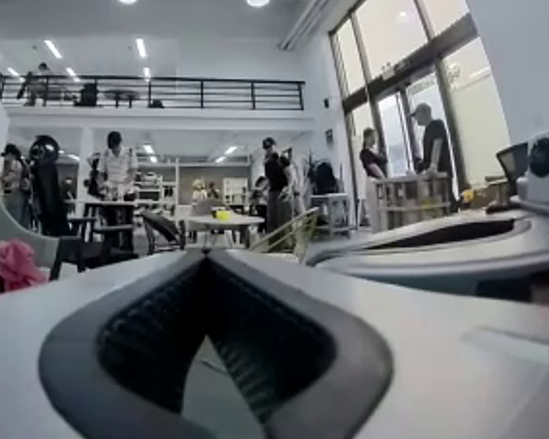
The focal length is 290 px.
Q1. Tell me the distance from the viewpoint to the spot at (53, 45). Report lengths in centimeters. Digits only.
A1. 491.2

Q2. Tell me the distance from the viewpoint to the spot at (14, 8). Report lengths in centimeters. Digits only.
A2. 382.6

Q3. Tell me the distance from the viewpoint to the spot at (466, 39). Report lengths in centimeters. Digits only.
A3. 308.0

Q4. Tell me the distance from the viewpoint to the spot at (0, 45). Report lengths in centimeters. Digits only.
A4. 430.8

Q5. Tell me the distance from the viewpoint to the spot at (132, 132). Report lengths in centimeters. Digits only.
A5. 570.7

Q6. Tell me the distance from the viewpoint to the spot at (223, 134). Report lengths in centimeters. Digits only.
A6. 649.5

